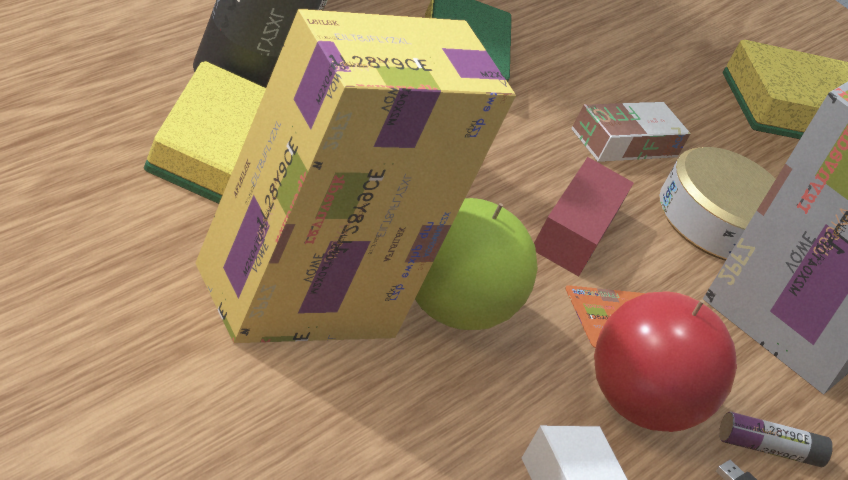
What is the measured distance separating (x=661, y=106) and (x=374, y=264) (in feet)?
1.271

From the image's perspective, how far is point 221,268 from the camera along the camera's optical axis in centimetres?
107.4

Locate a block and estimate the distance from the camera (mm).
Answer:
[582,216], 1233 mm

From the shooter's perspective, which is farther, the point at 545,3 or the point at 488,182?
the point at 545,3

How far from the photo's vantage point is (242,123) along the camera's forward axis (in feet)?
3.857

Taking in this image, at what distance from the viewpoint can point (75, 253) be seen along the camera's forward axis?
1.071 metres

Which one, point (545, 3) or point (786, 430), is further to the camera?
point (545, 3)

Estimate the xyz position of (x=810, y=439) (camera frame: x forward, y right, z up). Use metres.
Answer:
(1.160, 0.225, -0.116)

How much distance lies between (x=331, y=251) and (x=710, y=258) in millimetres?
351

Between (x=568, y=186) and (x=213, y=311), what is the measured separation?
279mm

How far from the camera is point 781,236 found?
3.984ft

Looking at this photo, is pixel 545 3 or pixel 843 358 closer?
pixel 843 358

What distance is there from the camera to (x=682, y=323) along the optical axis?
1.102m

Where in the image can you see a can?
(713, 197)

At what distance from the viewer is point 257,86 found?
121.1 cm

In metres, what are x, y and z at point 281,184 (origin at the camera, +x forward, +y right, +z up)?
(1.017, -0.073, 0.028)

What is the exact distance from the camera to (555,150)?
133.2 cm

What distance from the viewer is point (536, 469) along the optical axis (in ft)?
3.492

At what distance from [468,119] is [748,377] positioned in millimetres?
304
